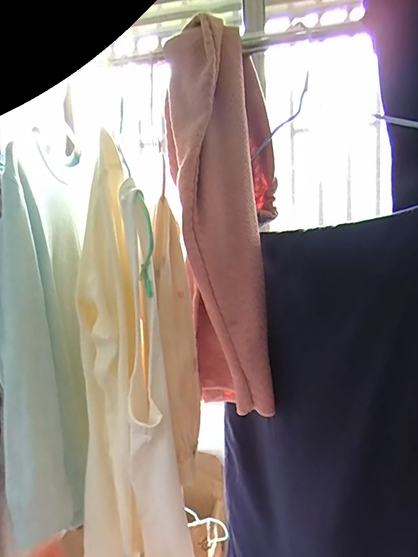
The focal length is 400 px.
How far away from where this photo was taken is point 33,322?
0.394 meters

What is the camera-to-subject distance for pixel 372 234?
1.152ft

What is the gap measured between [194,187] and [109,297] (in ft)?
0.481

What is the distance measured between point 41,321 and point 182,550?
0.845ft

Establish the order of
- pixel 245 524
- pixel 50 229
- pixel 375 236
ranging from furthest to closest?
pixel 245 524 > pixel 50 229 > pixel 375 236

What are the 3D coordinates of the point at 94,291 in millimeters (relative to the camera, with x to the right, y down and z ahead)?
(-104, 12, 368)

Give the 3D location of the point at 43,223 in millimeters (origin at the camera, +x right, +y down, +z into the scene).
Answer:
(-176, -58, 428)

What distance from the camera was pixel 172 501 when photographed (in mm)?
380

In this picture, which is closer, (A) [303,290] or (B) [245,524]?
(A) [303,290]

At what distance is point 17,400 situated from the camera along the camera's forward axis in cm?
38.0

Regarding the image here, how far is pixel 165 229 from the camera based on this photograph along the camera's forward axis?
14.28 inches

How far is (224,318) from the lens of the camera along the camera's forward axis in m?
0.431

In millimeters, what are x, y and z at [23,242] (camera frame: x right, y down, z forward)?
(-179, -34, 388)

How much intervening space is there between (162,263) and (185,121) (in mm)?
167

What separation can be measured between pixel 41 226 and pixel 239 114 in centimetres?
24.1

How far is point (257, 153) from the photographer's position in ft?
1.619

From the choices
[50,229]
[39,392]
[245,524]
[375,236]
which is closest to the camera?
[375,236]

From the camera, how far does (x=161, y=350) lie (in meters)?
0.363

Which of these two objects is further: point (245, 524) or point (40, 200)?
point (245, 524)

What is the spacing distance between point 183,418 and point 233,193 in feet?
0.775

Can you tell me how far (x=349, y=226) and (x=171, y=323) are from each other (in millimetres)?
187

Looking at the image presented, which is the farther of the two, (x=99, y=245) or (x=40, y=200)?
(x=40, y=200)

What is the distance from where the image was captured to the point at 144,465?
0.369m
